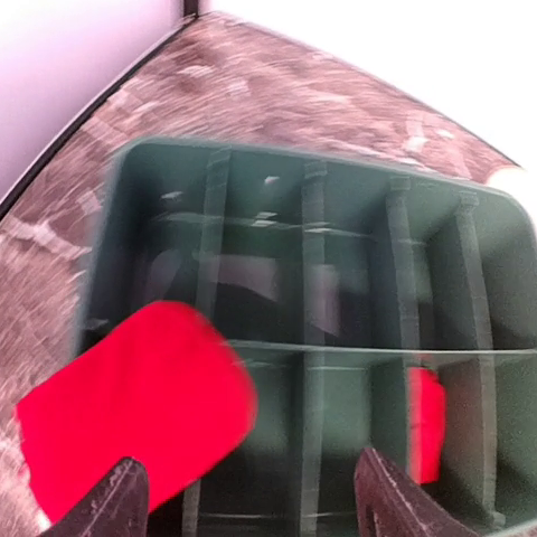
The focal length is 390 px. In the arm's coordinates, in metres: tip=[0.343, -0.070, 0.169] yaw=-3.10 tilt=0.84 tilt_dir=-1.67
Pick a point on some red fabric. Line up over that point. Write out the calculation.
Red fabric: pixel (161, 396)
Spot straight below the gripper: (221, 451)
Gap right in the image: about -0.029 m
Gap up in the image: about 0.026 m
Image right, in the arm's axes = (cos(yaw), sin(yaw)) = (cos(-3.10), sin(-3.10)) = (-0.999, -0.042)
Image up, in the arm's axes = (-sin(yaw), cos(yaw)) = (0.042, -0.999)
Move = gap right * image right + gap up * image up = -0.029 * (-0.999, -0.042) + 0.026 * (0.042, -0.999) = (0.030, -0.025) m
New position = tip + move = (0.343, -0.070) + (0.030, -0.025) = (0.373, -0.095) m
Length of the move = sqrt(0.030^2 + (-0.025)^2) = 0.039 m
Lined up to begin with (within 0.02 m)? 0.039 >= 0.02, so no
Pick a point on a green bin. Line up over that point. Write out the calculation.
Green bin: pixel (344, 273)
Spot straight below the gripper: (221, 451)
Gap right in the image: about 0.097 m
Gap up in the image: about 0.122 m
Image right, in the arm's axes = (cos(yaw), sin(yaw)) = (cos(-3.10), sin(-3.10)) = (-0.999, -0.042)
Image up, in the arm's axes = (-sin(yaw), cos(yaw)) = (0.042, -0.999)
Move = gap right * image right + gap up * image up = 0.097 * (-0.999, -0.042) + 0.122 * (0.042, -0.999) = (-0.092, -0.126) m
New position = tip + move = (0.343, -0.070) + (-0.092, -0.126) = (0.251, -0.196) m
Length of the move = sqrt((-0.092)^2 + (-0.126)^2) = 0.156 m
Lined up to begin with (within 0.02 m)? 0.156 >= 0.02, so no
